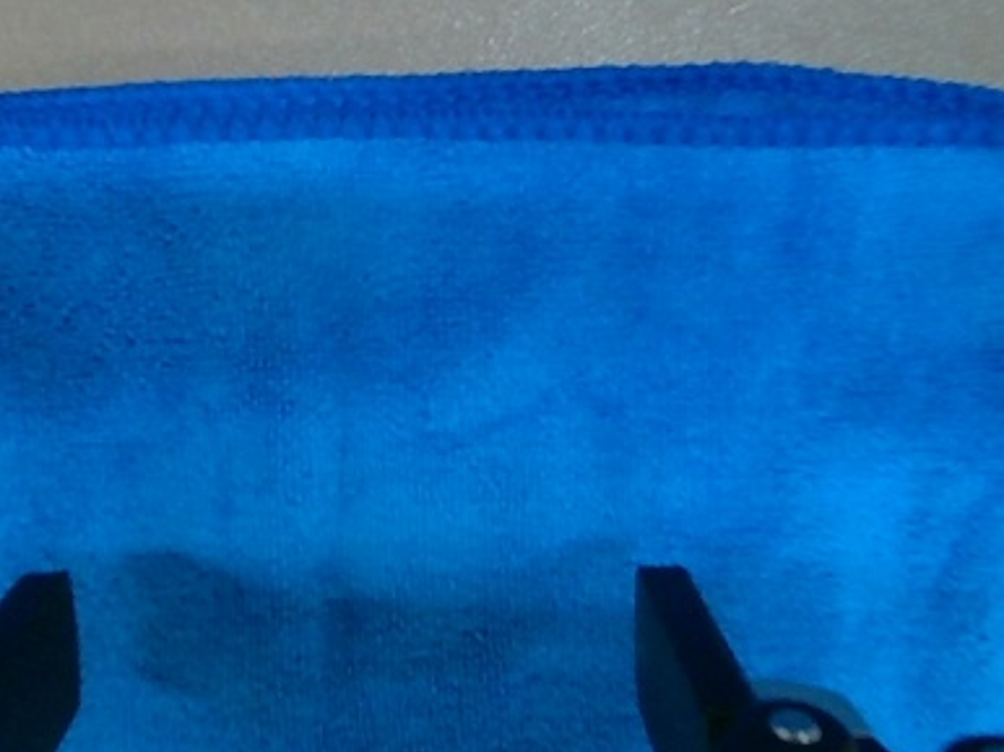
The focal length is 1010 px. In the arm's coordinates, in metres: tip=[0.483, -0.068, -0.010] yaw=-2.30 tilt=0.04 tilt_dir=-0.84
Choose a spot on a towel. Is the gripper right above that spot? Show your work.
Towel: pixel (355, 373)
Spot straight below the gripper: (356, 594)
Error right in the image ≈ 0.001 m
Error up in the image ≈ 0.039 m
Image right, in the arm's axes = (cos(yaw), sin(yaw)) = (cos(-2.30), sin(-2.30)) = (-0.666, -0.746)
Image up, in the arm's axes = (-sin(yaw), cos(yaw)) = (0.746, -0.666)
Move = error right * image right + error up * image up = 0.001 * (-0.666, -0.746) + 0.039 * (0.746, -0.666) = (0.028, -0.027) m
Target = tip + move = (0.483, -0.068) + (0.028, -0.027) = (0.511, -0.095) m
Distance to move = sqrt(0.028^2 + (-0.027)^2) = 0.039 m
Lined up (within 0.02 m)? 0.039 >= 0.02, so no
